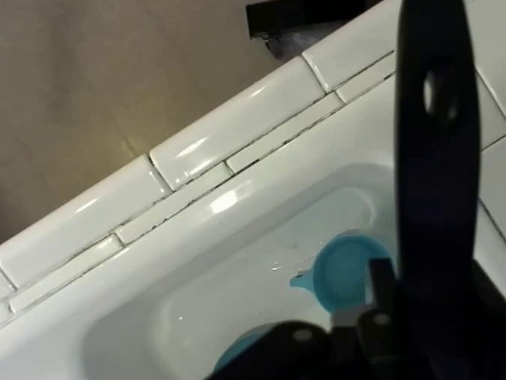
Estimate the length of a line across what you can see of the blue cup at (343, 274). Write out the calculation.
Physical size ≈ 9.6 cm
Endpoints: (317, 301), (377, 241)
Apparent size = √((377 − 317)² + (301 − 241)²) = 85 px
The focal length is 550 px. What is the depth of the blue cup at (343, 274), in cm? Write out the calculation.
Depth = focal length × physical size ÷ apparent size = 550 × 9.6 ÷ 85 = 62.1 cm
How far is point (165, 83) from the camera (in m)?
1.410
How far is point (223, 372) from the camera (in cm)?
10.9
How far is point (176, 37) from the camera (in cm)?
140.8
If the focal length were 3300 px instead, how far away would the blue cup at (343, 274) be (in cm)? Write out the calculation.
Depth = focal length × physical size ÷ apparent size = 3300 × 9.6 ÷ 85 = 372.7 cm
